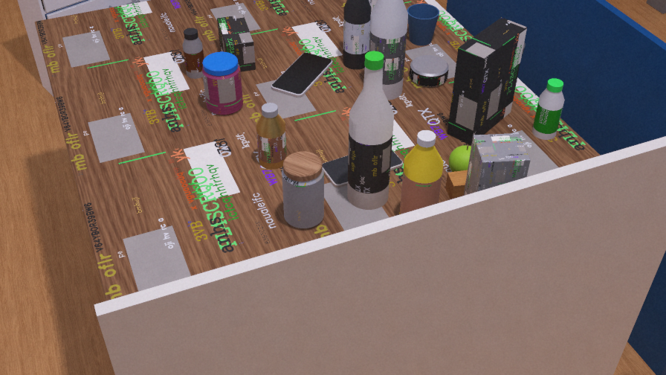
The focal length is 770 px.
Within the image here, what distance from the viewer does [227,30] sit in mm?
1729

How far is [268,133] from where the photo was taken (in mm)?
1424

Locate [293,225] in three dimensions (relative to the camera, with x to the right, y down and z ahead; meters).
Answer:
(-0.069, 0.067, 1.355)

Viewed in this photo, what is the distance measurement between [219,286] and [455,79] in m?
0.692

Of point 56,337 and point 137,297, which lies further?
point 56,337

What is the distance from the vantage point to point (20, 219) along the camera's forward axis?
2285 mm

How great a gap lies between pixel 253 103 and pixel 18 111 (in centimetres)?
140.5

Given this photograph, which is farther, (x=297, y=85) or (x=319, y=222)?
(x=297, y=85)

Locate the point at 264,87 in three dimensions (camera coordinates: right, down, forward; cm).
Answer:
(-14.9, -22.0, 168.9)

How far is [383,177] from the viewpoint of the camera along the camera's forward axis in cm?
135.7

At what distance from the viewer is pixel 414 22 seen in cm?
177.9

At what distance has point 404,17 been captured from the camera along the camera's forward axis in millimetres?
1541

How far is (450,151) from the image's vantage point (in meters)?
1.525

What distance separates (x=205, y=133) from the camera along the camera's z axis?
1.565 meters

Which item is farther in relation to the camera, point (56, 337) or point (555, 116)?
point (56, 337)

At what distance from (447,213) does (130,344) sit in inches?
18.57

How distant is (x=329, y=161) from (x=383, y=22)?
302mm
